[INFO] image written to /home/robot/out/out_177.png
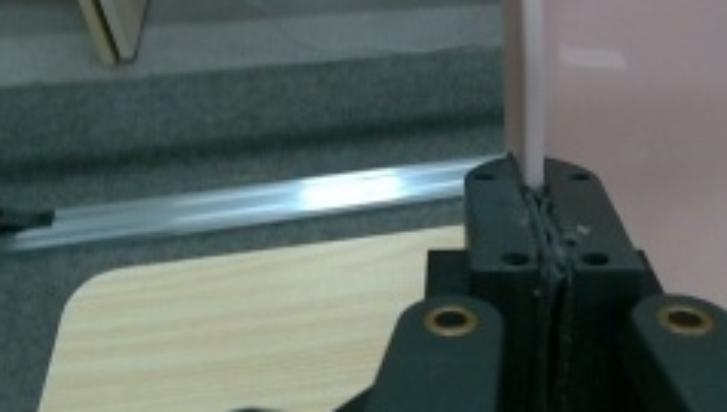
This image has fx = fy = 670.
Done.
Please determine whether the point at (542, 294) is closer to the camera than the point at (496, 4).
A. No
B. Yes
B. Yes
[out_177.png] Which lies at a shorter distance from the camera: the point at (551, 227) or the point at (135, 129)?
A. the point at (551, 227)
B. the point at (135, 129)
A. the point at (551, 227)
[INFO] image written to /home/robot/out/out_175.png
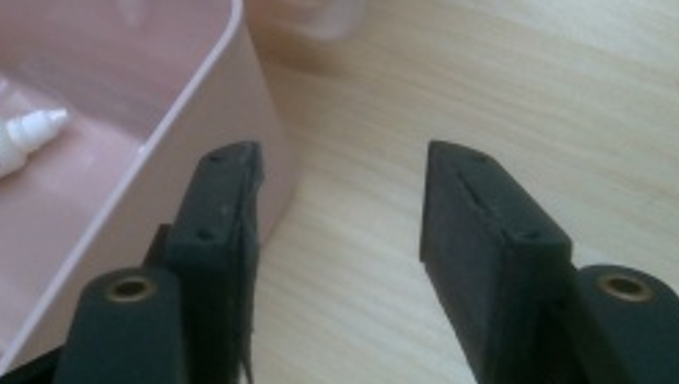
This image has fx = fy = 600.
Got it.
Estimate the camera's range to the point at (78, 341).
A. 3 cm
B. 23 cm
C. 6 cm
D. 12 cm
C. 6 cm
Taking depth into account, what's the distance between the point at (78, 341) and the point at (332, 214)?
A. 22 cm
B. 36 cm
A. 22 cm
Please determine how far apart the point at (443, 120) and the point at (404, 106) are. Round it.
2 cm
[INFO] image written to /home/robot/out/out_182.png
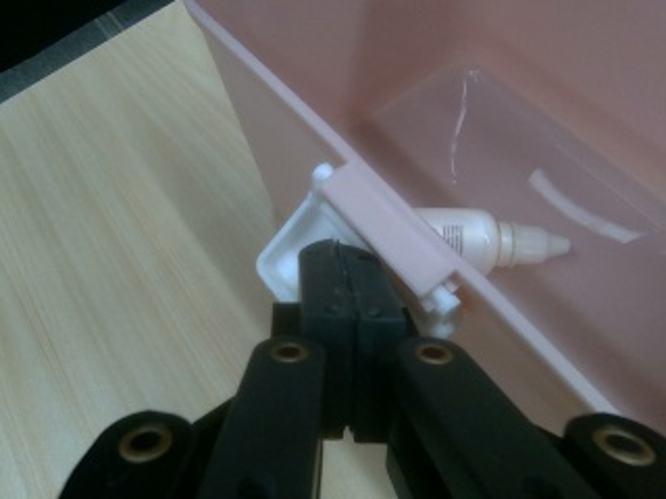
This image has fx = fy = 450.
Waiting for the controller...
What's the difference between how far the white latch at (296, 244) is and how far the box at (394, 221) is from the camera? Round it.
2 cm
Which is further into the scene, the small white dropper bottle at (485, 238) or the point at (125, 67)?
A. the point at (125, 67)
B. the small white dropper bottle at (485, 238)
A. the point at (125, 67)
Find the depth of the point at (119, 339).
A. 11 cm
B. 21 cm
B. 21 cm
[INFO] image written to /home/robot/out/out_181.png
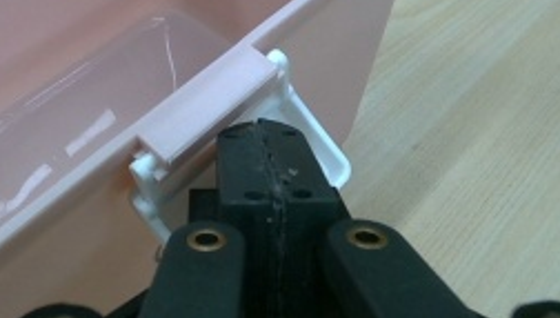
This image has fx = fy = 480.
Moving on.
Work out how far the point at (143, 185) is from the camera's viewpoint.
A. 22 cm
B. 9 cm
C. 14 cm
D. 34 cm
B. 9 cm
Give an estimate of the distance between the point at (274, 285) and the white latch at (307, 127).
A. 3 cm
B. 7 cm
A. 3 cm
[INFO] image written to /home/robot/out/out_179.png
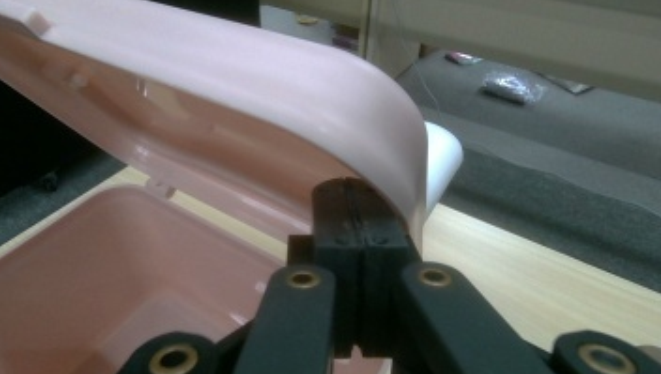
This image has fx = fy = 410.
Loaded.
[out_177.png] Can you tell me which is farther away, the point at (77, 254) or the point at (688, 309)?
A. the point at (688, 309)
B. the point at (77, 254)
B. the point at (77, 254)
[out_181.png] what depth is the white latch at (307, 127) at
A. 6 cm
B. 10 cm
B. 10 cm
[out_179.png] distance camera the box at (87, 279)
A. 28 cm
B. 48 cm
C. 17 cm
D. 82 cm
A. 28 cm
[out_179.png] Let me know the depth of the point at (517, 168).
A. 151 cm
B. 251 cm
A. 151 cm
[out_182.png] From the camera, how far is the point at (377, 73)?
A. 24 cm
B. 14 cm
A. 24 cm
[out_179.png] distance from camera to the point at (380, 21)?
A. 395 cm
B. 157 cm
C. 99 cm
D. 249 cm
B. 157 cm
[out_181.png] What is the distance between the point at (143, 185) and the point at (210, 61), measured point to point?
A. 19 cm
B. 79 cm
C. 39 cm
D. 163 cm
A. 19 cm
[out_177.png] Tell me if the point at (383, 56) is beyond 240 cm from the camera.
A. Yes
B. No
B. No
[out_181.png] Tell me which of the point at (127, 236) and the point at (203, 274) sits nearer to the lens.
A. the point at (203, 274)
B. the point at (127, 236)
A. the point at (203, 274)
